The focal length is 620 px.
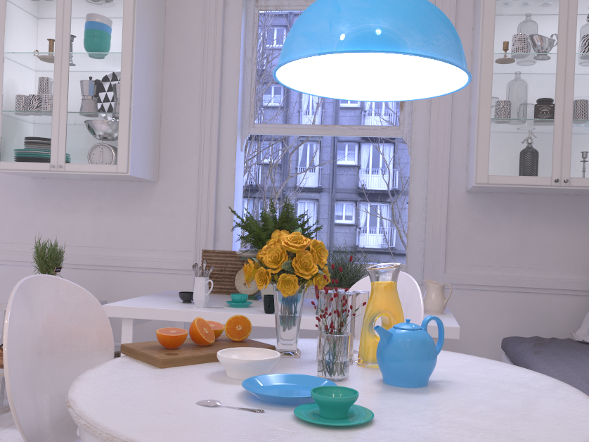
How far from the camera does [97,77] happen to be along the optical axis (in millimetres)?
3420

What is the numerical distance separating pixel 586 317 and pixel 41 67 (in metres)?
3.21

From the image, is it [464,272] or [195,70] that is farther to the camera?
[195,70]

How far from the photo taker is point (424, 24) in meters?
1.57

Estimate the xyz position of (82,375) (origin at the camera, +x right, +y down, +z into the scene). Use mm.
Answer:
(-468, 341, 1388)

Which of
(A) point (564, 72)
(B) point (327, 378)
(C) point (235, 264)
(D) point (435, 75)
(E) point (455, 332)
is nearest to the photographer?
(B) point (327, 378)

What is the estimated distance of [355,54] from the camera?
2031mm

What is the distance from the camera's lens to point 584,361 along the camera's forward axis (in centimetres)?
253

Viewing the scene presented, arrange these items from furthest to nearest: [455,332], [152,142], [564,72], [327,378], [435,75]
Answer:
[152,142]
[564,72]
[455,332]
[435,75]
[327,378]

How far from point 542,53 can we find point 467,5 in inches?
25.4

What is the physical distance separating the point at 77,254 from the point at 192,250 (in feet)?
2.35

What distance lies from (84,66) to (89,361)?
2.28 metres

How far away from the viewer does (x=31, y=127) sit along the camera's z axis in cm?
348

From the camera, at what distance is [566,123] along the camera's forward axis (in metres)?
2.98

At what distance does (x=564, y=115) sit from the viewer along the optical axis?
2.98 meters

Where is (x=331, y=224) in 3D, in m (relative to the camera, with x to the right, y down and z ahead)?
(0.41, 0.04, 6.93)

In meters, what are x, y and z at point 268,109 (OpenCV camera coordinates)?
(-0.15, -0.67, 3.80)

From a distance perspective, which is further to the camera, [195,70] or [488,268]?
[195,70]

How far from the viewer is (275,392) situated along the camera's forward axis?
1274 mm

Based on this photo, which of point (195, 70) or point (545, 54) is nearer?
point (545, 54)

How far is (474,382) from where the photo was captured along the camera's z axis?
4.74 feet

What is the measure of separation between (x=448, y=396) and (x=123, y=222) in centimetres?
286

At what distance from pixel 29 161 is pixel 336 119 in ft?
5.70
